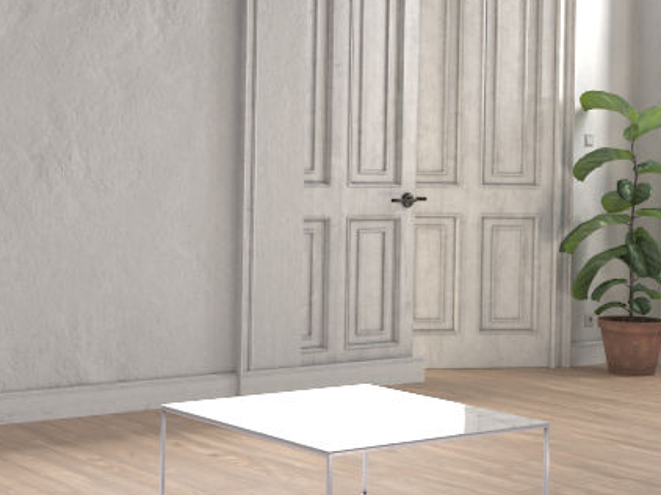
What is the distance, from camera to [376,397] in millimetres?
4636

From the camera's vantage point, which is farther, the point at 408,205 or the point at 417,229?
the point at 417,229

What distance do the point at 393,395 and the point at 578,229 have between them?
140 inches

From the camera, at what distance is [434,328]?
320 inches

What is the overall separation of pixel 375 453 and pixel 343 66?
7.73 ft

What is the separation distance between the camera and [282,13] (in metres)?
6.94

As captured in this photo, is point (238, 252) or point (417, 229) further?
point (417, 229)

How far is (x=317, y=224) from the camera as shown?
7198 millimetres

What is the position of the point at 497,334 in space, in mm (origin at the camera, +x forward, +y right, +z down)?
(8217, 970, 504)

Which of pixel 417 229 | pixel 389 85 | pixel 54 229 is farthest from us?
pixel 417 229

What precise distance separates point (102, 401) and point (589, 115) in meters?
3.62

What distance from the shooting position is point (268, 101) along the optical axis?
22.7ft

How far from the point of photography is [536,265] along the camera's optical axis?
8.26 m

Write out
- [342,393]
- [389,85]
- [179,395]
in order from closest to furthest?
[342,393]
[179,395]
[389,85]

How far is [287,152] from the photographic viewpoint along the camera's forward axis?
700cm

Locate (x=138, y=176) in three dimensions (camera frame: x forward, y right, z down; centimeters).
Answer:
(647, -90, -33)

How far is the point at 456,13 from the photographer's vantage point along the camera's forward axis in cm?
806

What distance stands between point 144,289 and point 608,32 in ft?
11.7

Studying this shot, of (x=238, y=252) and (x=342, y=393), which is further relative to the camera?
(x=238, y=252)

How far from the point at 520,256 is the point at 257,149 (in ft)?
6.81

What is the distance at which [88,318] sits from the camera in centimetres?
634

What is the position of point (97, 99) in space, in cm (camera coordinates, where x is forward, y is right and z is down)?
(631, -107, -68)

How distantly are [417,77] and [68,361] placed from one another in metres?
2.54
